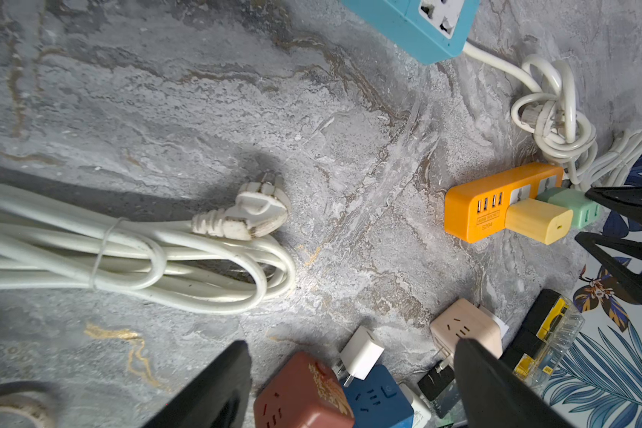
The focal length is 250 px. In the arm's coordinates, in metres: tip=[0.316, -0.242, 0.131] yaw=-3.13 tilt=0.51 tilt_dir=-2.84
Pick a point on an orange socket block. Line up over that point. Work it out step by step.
Orange socket block: at (478, 201)
Where the gripper would land: (288, 248)
Error right in the picture ≈ 0.176 m
Error up in the picture ≈ 0.012 m
Picture right, in the arm's axes = (cos(yaw), sin(yaw)) = (cos(-3.13), sin(-3.13)) = (-1.000, -0.012)
Picture up, in the arm's axes = (-sin(yaw), cos(yaw)) = (0.012, -1.000)
Move = error right * picture right + error up * picture up = 0.176 * (-1.000, -0.012) + 0.012 * (0.012, -1.000) = (-0.176, -0.014) m
Target = tip + move = (0.316, -0.242) + (-0.176, -0.014) = (0.140, -0.256) m
Length of the move = sqrt((-0.176)^2 + (-0.014)^2) = 0.177 m
Lined up before moving (within 0.02 m)? 0.177 >= 0.02, so no
